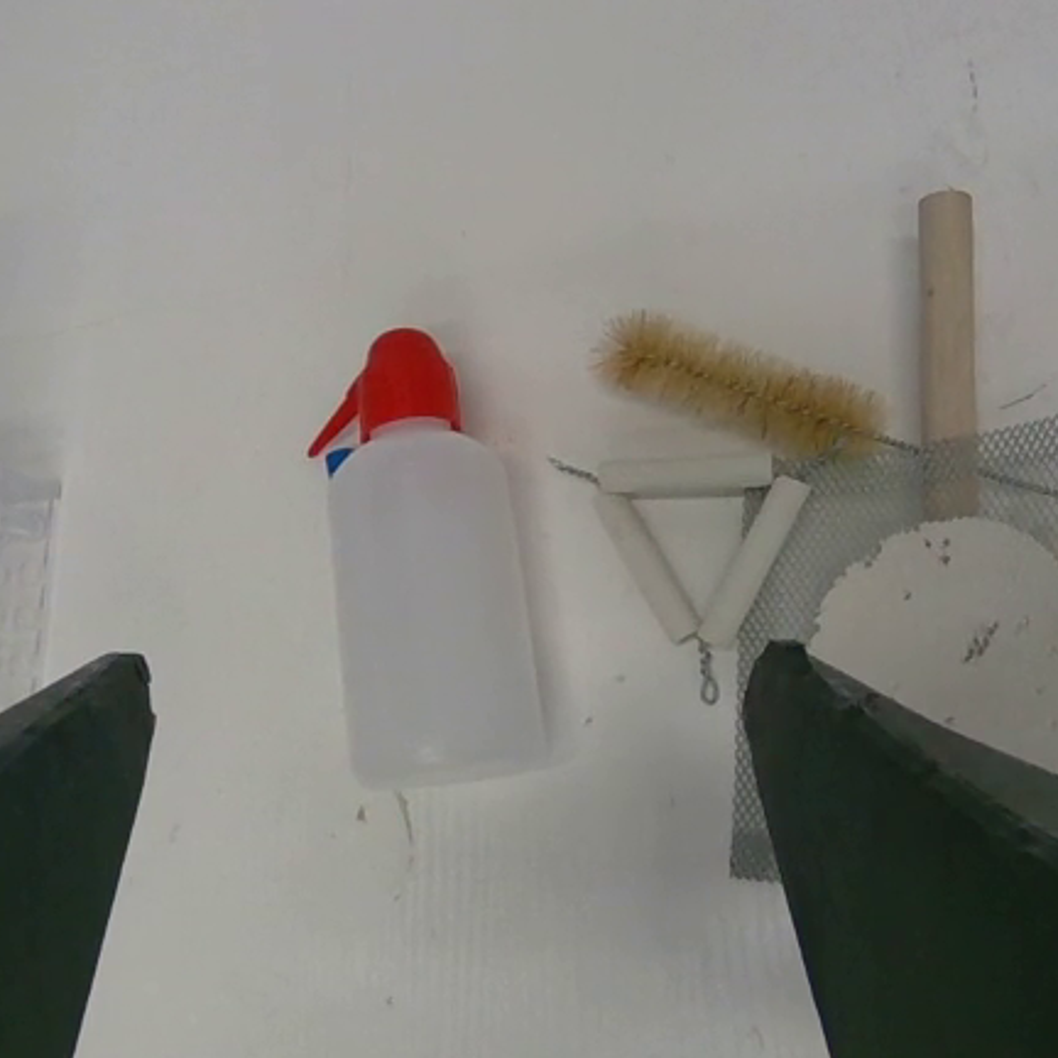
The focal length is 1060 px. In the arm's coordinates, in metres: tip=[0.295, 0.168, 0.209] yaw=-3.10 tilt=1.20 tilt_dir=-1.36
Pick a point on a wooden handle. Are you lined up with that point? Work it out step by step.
Wooden handle: pixel (949, 204)
Going straight down, the gripper lands at: (717, 762)
Offset right in the image ≈ 0.082 m
Offset up in the image ≈ 0.150 m
Image right, in the arm's axes = (cos(yaw), sin(yaw)) = (cos(-3.10), sin(-3.10)) = (-0.999, -0.042)
Image up, in the arm's axes = (-sin(yaw), cos(yaw)) = (0.042, -0.999)
Move = offset right * image right + offset up * image up = 0.082 * (-0.999, -0.042) + 0.150 * (0.042, -0.999) = (-0.076, -0.153) m
Goal = tip + move = (0.295, 0.168) + (-0.076, -0.153) = (0.219, 0.015) m
Length of the move = sqrt((-0.076)^2 + (-0.153)^2) = 0.171 m
Lined up (within 0.02 m)? 0.171 >= 0.02, so no
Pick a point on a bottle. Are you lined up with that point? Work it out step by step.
Bottle: pixel (437, 642)
Going straight down, the gripper lands at: (717, 762)
Offset right in the image ≈ -0.070 m
Offset up in the image ≈ 0.034 m
Image right, in the arm's axes = (cos(yaw), sin(yaw)) = (cos(-3.10), sin(-3.10)) = (-0.999, -0.042)
Image up, in the arm's axes = (-sin(yaw), cos(yaw)) = (0.042, -0.999)
Move = offset right * image right + offset up * image up = -0.070 * (-0.999, -0.042) + 0.034 * (0.042, -0.999) = (0.071, -0.031) m
Goal = tip + move = (0.295, 0.168) + (0.071, -0.031) = (0.366, 0.137) m
Length of the move = sqrt(0.071^2 + (-0.031)^2) = 0.077 m
Lined up (within 0.02 m)? 0.077 >= 0.02, so no
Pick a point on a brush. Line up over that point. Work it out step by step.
Brush: pixel (782, 405)
Going straight down, the gripper lands at: (717, 762)
Offset right in the image ≈ 0.030 m
Offset up in the image ≈ 0.104 m
Image right, in the arm's axes = (cos(yaw), sin(yaw)) = (cos(-3.10), sin(-3.10)) = (-0.999, -0.042)
Image up, in the arm's axes = (-sin(yaw), cos(yaw)) = (0.042, -0.999)
Move = offset right * image right + offset up * image up = 0.030 * (-0.999, -0.042) + 0.104 * (0.042, -0.999) = (-0.026, -0.105) m
Goal = tip + move = (0.295, 0.168) + (-0.026, -0.105) = (0.269, 0.063) m
Length of the move = sqrt((-0.026)^2 + (-0.105)^2) = 0.108 m
Lined up to begin with (within 0.02 m)? 0.108 >= 0.02, so no
